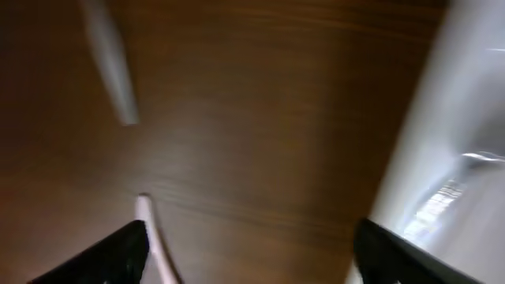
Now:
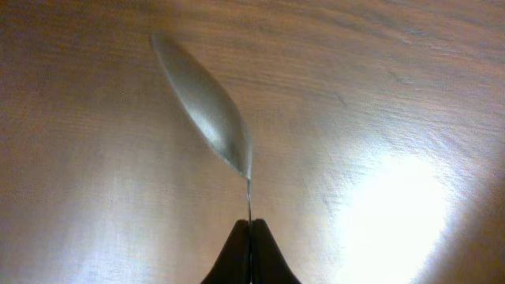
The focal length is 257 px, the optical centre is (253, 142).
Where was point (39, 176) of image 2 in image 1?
[40, 76]
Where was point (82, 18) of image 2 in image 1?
out of view
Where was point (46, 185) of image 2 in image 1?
[45, 83]
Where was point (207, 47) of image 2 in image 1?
out of view
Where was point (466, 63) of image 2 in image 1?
out of view
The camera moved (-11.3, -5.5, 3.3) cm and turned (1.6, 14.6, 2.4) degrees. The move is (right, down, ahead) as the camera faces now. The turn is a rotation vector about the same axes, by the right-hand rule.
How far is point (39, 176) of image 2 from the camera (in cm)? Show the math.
Same point in image 1: (40, 76)
Lens distortion: small
Corrected for the turn = (40, 76) rotated by (-1.6, -14.6, -2.4) degrees = (-105, 77)
Disparity in x = -105 - 39 = -144 px
Pixels from centre = -105 - 253 = -358 px
Depth = (focal length * move right - pixels from centre * move ahead) / disparity = (257 * (-11.3) - (-358) * 3.3) / (-144) = (-2904.1 - (-1181.4)) / (-144) = -1722.7 / (-144) = 12.0 cm
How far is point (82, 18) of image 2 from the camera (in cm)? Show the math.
Same point in image 1: out of view, so can't triangulate
Depth by eye ~ 8.8 cm
